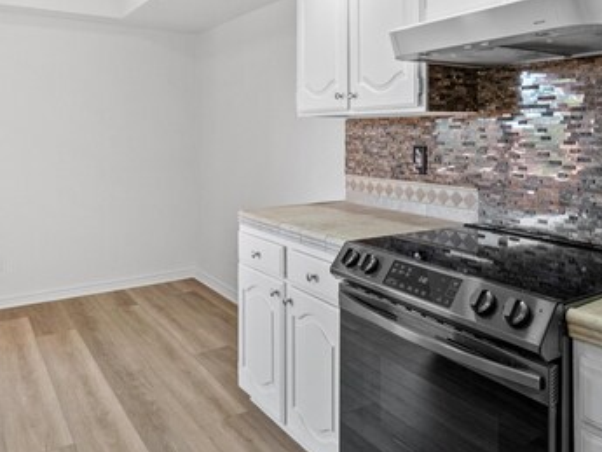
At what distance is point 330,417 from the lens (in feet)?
7.05

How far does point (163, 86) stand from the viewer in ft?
16.3

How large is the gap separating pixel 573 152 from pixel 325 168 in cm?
166

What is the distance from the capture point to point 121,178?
193 inches

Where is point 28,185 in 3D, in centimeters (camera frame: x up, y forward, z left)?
(31, 453, 206)

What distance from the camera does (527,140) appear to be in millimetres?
2059

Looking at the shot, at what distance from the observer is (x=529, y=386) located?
4.12 ft

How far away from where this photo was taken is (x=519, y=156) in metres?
2.10

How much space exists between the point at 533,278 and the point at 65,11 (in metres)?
3.99

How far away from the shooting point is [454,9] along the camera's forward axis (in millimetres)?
1857

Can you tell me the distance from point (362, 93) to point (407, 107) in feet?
0.87

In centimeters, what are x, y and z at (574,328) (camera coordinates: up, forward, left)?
(-22, 121, -58)

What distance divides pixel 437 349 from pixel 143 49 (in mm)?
4139

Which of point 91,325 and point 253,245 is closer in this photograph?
point 253,245

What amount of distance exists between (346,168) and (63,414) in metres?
1.83

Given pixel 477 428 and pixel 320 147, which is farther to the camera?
pixel 320 147

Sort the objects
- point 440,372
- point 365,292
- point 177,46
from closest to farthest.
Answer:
point 440,372 < point 365,292 < point 177,46

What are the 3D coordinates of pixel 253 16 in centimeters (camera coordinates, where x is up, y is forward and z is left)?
(148, 406, 33)

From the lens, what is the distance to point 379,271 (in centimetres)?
175

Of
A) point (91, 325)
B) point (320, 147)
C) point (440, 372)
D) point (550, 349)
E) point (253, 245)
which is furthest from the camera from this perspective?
point (91, 325)

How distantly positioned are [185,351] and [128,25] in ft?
8.95

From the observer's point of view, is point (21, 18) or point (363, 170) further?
point (21, 18)

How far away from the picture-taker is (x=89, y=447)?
255 cm
